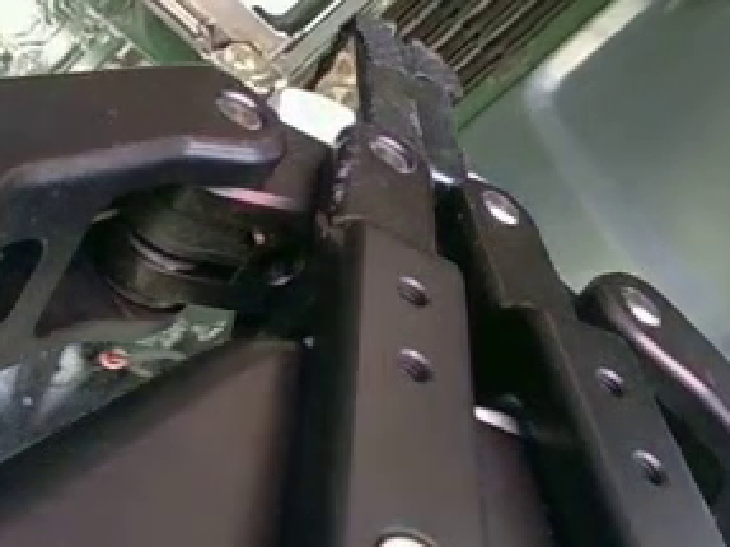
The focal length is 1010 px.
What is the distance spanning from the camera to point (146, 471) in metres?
0.071

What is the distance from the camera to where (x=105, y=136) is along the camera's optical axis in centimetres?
9.4

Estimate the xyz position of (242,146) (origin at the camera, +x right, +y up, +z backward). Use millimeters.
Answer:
(-13, 13, -105)

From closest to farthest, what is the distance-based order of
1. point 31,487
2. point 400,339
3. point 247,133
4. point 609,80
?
point 31,487
point 400,339
point 247,133
point 609,80

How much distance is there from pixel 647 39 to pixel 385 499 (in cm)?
24.1

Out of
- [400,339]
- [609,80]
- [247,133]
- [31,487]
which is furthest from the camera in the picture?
[609,80]

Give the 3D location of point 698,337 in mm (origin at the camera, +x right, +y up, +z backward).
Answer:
(38, -7, -121)

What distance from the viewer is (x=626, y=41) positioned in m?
0.289

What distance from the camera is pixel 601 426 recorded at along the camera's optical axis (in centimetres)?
8.8

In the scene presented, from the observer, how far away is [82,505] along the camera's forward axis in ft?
0.217

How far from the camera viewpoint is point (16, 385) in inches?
13.88

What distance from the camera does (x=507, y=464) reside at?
9.1 cm

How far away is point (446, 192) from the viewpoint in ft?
0.425

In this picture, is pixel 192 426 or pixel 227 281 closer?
pixel 192 426

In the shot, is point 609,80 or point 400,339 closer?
point 400,339

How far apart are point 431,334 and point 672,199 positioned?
0.551 ft

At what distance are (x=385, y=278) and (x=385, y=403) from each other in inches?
0.70

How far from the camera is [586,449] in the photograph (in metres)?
0.086

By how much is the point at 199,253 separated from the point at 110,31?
18.6 centimetres

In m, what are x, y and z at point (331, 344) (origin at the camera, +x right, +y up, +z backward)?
(-0.003, -0.006, -0.084)

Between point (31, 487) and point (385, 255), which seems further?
point (385, 255)

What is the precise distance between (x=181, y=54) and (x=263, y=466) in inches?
8.84
